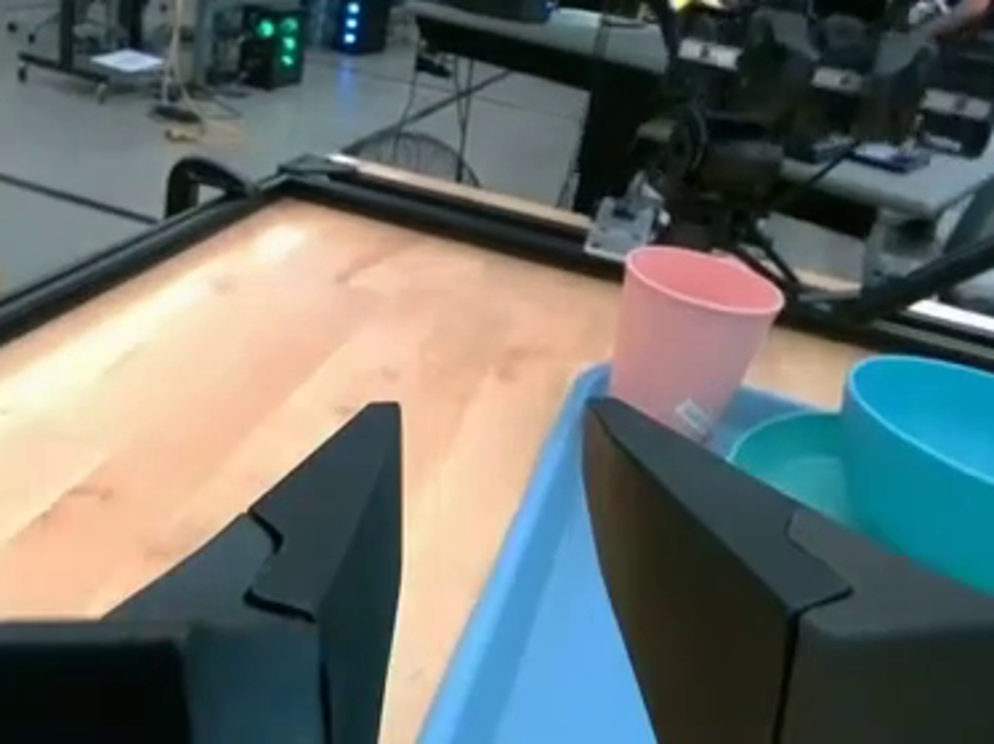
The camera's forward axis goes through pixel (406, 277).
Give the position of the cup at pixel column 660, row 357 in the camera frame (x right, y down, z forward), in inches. (5.3, 1.7, 17.9)
